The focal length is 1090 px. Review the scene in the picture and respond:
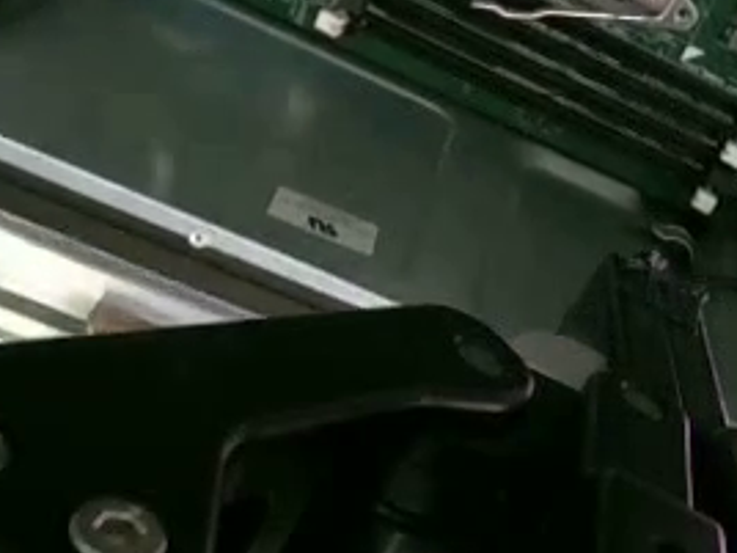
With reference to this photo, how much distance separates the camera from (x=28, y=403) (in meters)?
0.090

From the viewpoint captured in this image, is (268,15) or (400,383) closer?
(400,383)

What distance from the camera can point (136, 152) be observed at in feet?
0.999

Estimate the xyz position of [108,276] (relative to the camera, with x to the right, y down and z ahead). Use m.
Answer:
(-0.061, 0.001, 0.277)

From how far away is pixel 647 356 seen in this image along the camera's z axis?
0.134 metres

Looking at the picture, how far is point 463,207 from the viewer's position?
1.148 feet

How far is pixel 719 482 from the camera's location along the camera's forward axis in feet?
0.379

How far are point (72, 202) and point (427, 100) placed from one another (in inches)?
6.29

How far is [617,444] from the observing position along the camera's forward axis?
4.29 inches

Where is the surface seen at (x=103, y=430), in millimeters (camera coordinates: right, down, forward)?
(-21, 12, 89)

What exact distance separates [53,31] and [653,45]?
0.623 ft

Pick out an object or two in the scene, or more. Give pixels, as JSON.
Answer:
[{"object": "thin wire lever", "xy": [589, 15]}]

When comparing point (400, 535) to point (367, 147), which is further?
point (367, 147)

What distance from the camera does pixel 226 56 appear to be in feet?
1.213

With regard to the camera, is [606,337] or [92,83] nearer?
[606,337]

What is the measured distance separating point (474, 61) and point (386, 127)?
0.044m

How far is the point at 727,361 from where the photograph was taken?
33.2 cm

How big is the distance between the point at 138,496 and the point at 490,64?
0.323 m
